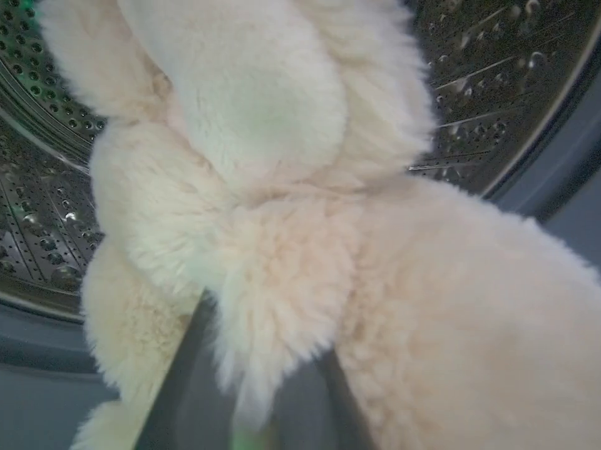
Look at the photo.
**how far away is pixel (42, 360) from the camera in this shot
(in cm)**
13 cm

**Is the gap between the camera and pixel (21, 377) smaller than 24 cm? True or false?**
true

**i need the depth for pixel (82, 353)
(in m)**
0.15 m

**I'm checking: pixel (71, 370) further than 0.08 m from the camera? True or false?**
true

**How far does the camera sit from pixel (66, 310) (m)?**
0.16 m

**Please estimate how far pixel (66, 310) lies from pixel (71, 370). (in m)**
0.04 m

